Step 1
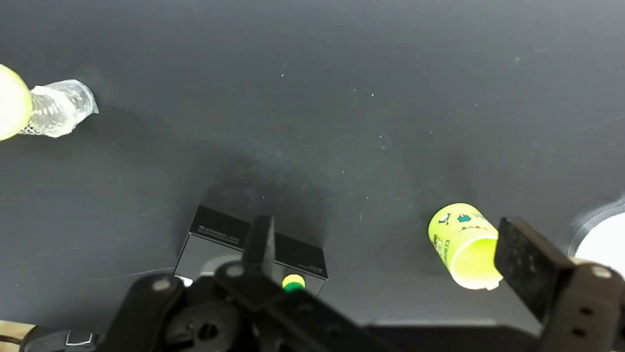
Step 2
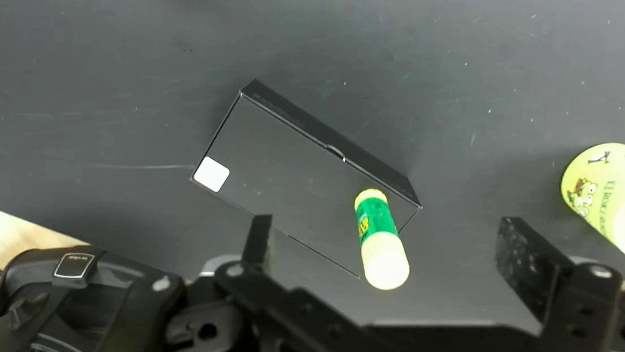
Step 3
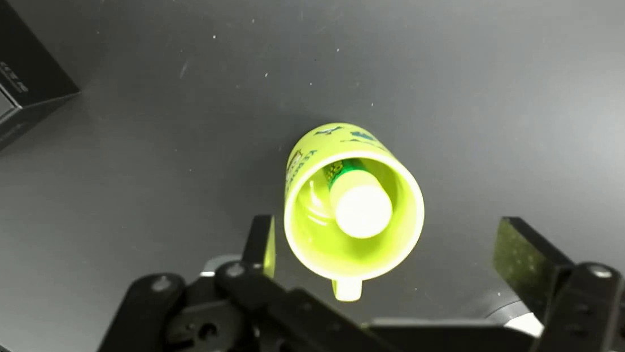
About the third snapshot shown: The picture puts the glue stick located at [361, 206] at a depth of 8.8 inches.
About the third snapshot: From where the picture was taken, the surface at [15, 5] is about 11.4 inches away.
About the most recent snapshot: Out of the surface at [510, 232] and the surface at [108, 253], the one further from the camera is the surface at [108, 253].
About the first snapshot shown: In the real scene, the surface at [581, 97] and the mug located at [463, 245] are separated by 10.5 inches, point to point.
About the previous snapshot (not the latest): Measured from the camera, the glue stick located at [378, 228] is 12.3 inches away.
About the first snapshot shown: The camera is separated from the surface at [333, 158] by 22.9 inches.
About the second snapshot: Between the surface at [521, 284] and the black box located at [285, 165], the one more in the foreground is the surface at [521, 284].
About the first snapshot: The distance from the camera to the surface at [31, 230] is 23.2 inches.
